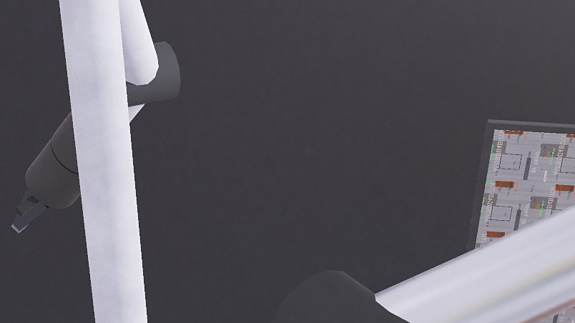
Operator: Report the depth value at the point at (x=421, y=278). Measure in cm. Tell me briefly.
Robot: The point at (x=421, y=278) sits 63 centimetres from the camera.
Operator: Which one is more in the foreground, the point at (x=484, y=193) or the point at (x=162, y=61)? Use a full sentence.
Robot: In this photo, of the point at (x=484, y=193) and the point at (x=162, y=61), the one closer to the camera is the point at (x=162, y=61).
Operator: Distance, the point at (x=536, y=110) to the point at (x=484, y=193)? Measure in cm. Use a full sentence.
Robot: The distance separating the point at (x=536, y=110) and the point at (x=484, y=193) is roughly 51 centimetres.
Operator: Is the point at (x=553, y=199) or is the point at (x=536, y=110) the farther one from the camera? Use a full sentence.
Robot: Seen from the camera, of the point at (x=553, y=199) and the point at (x=536, y=110) the further one is the point at (x=536, y=110).
